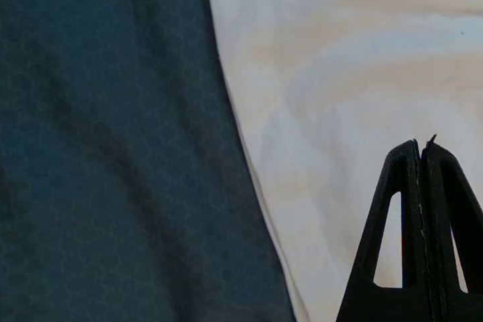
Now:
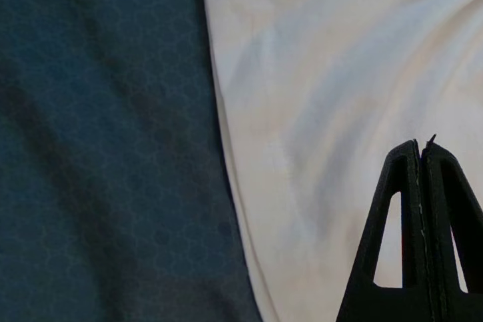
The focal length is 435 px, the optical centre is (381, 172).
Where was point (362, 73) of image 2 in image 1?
[397, 132]
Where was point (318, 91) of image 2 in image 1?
[359, 148]
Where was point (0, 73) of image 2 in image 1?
[114, 144]
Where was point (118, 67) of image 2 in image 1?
[199, 134]
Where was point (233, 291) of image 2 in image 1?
[281, 319]
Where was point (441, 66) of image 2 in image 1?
[468, 122]
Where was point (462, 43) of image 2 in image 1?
out of view
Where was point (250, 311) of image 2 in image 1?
out of view
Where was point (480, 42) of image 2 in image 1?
out of view
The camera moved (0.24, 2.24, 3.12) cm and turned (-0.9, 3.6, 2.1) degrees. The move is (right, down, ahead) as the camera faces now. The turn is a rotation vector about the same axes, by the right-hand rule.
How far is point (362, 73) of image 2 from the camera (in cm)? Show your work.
Same point in image 1: (397, 132)
Lens distortion: small
With the camera's turn undone = (397, 132) rotated by (0.9, -3.6, -2.1) degrees = (368, 125)
Shift in y = 125 - 73 = 52 px
Pixels from centre = 125 - 172 = -47 px
Depth = (focal length · move down - pixels from centre · move ahead) / shift = (435 · 2.24 - (-47) · 3.12) / 52 = (974.4 - (-146.64)) / 52 = 1121.04 / 52 = 21.6 cm
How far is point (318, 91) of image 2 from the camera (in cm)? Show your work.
Same point in image 1: (359, 148)
Lens distortion: small
With the camera's turn undone = (359, 148) rotated by (0.9, -3.6, -2.1) degrees = (330, 142)
Shift in y = 142 - 91 = 51 px
Pixels from centre = 142 - 172 = -30 px
Depth = (focal length · move down - pixels from centre · move ahead) / shift = (435 · 2.24 - (-30) · 3.12) / 51 = (974.4 - (-93.6)) / 51 = 1068 / 51 = 20.9 cm
